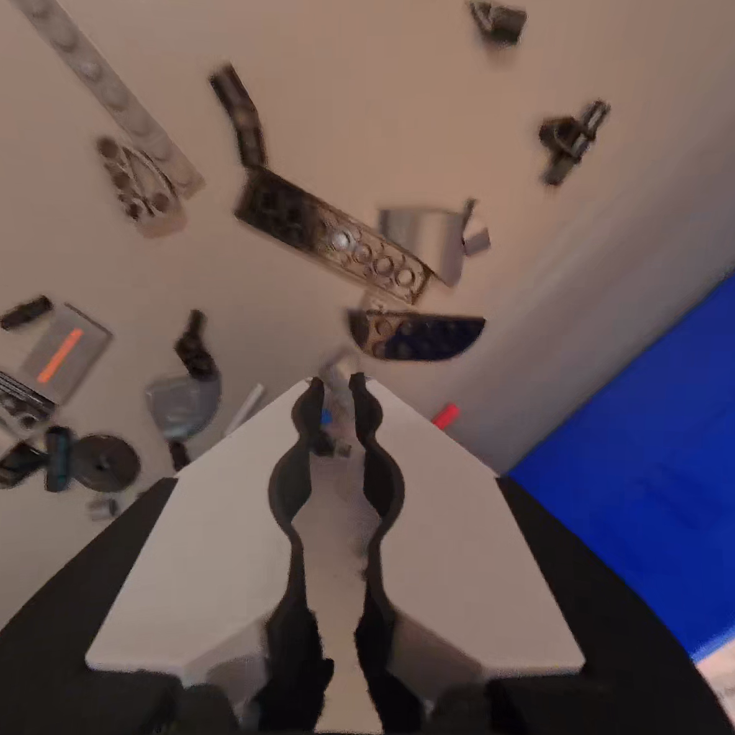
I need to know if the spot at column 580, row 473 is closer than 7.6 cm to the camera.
No
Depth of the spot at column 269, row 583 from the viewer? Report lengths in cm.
6.9 cm.
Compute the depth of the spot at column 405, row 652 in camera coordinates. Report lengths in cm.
It's roughly 6.6 cm from the lens.
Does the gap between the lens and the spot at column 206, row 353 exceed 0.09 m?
Yes
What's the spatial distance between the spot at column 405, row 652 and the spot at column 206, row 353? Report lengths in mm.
Straight line: 125 mm.
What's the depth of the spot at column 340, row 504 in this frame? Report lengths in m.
0.197 m from the camera.
